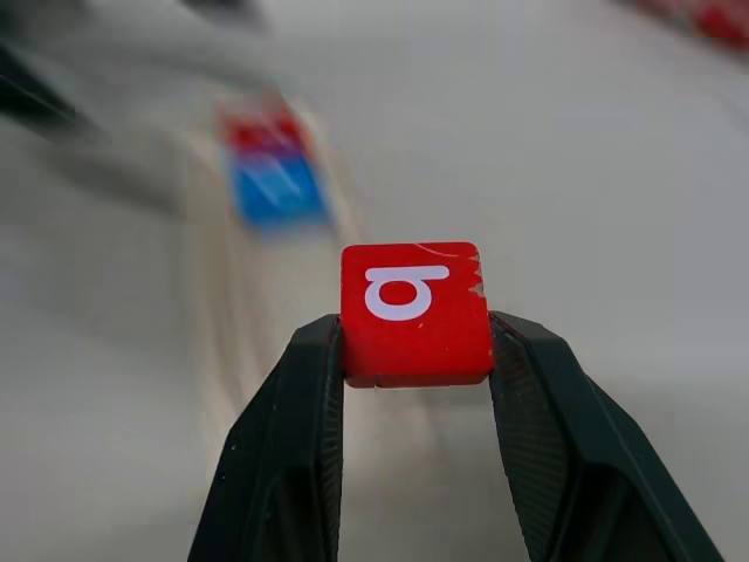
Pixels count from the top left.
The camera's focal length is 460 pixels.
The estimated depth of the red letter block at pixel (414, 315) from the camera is 9.2 centimetres.
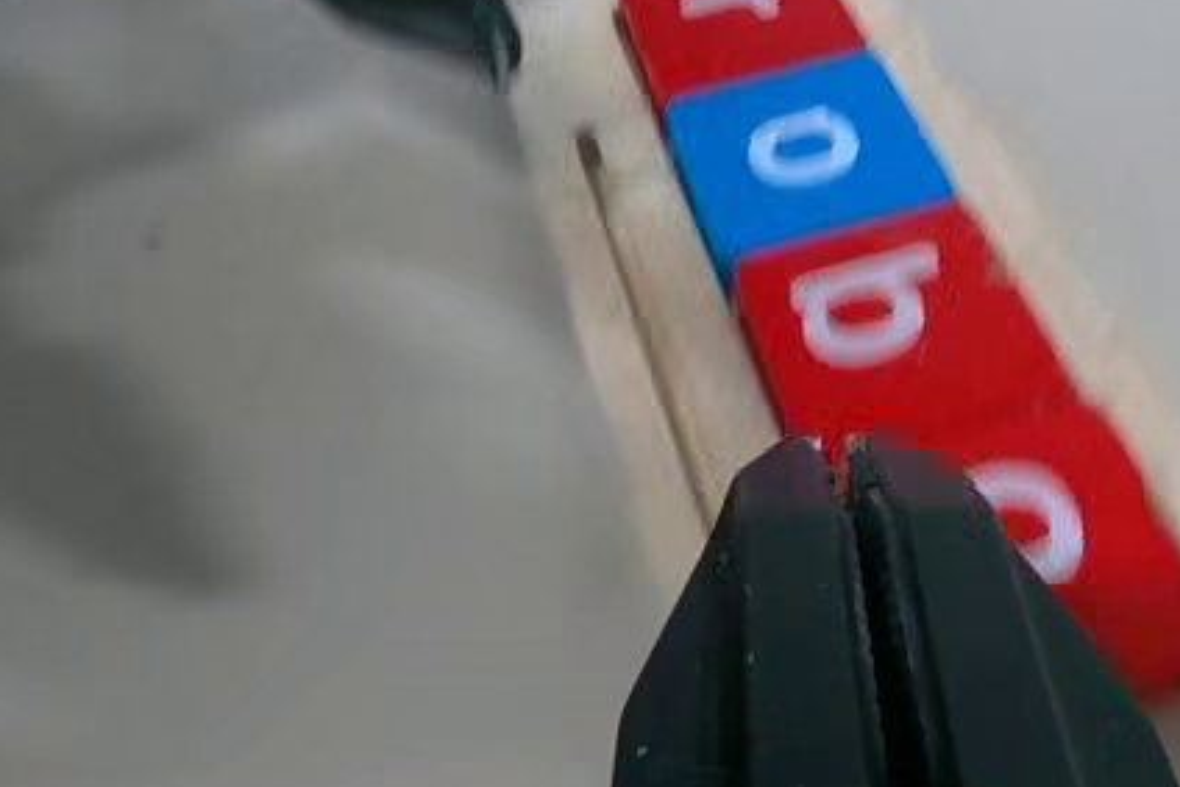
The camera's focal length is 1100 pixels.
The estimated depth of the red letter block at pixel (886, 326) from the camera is 12.5 centimetres.
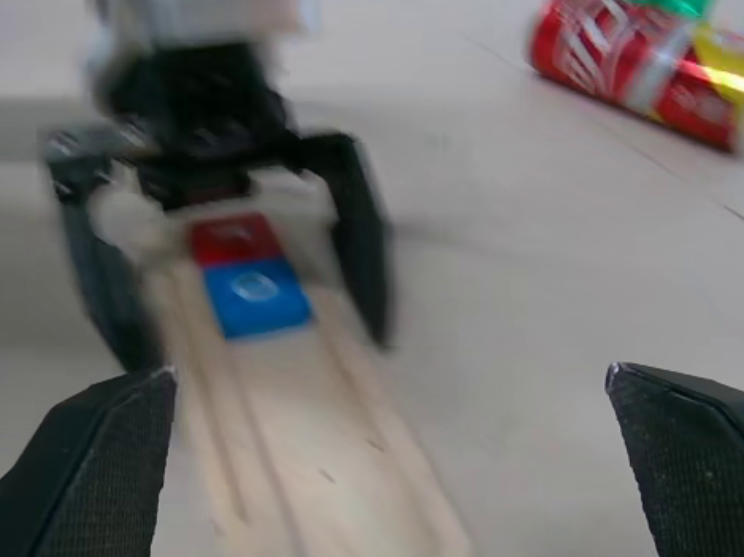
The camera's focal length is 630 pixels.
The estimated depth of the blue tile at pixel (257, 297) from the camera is 21.1 centimetres.
